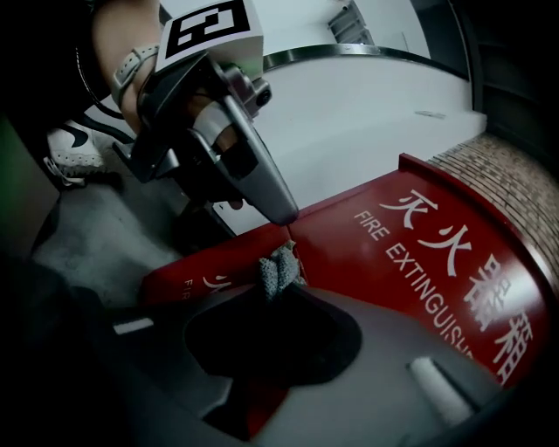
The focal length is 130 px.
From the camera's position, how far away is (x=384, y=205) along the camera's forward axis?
130 mm

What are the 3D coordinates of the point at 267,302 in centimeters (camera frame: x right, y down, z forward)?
(-0.8, 6.6, 9.3)

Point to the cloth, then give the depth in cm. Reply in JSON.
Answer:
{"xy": [278, 272], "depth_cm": 10.5}

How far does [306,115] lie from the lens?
373mm

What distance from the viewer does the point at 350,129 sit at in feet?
1.256

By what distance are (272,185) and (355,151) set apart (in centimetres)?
46.1

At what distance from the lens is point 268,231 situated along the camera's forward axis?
0.575 ft

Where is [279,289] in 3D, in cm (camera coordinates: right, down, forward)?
(0.1, 5.8, 9.9)

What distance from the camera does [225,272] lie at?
15.1 centimetres

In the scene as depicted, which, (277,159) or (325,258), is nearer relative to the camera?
(325,258)

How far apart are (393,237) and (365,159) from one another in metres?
0.427

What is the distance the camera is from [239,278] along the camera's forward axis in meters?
0.138

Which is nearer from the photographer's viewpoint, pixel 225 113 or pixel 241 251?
pixel 225 113

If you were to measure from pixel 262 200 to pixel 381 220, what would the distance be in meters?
0.124

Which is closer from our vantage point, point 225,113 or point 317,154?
point 225,113

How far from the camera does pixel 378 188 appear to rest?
153 millimetres

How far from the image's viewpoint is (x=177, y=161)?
0.085 metres

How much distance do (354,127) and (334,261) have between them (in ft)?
1.661

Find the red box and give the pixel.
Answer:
(420, 235)
